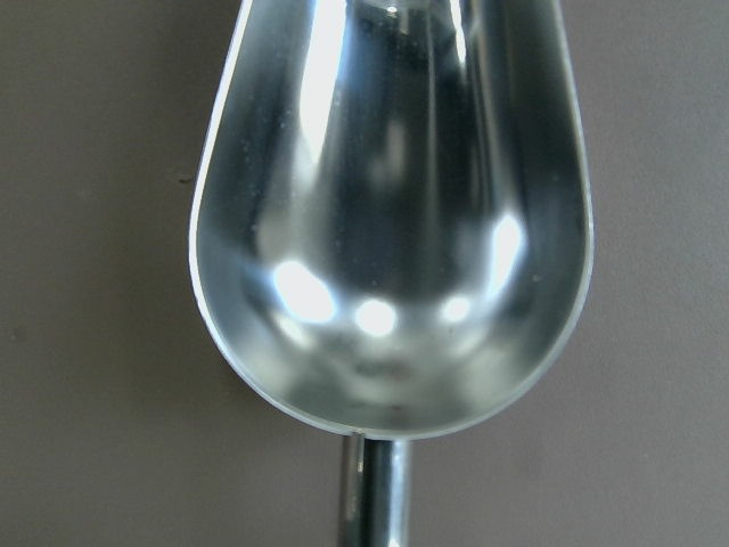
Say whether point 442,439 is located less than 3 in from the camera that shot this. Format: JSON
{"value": false}
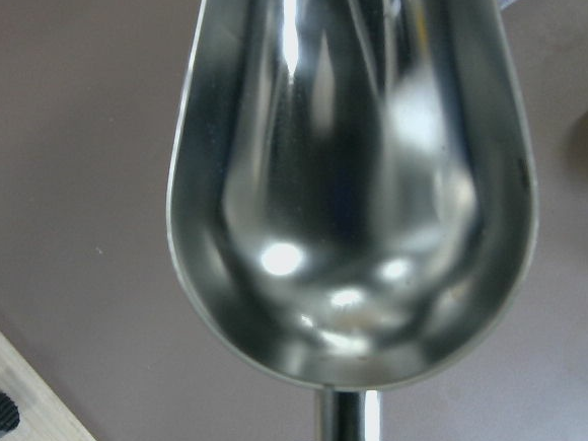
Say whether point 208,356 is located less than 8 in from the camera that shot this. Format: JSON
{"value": false}
